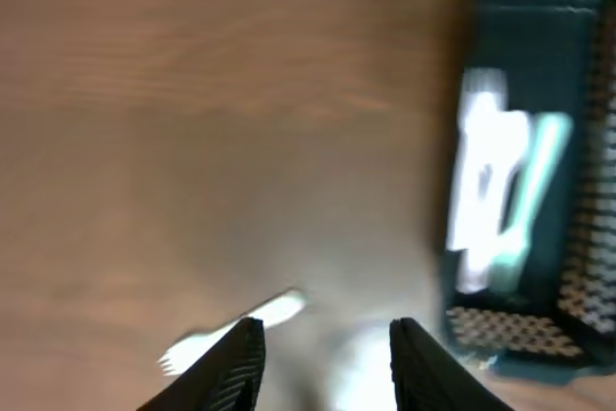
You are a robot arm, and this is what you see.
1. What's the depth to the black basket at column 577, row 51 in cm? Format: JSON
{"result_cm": 31.0}
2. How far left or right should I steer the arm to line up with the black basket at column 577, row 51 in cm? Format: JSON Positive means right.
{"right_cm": 21.7}
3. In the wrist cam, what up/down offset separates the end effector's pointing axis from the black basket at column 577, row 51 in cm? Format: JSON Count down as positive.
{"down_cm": -5.3}
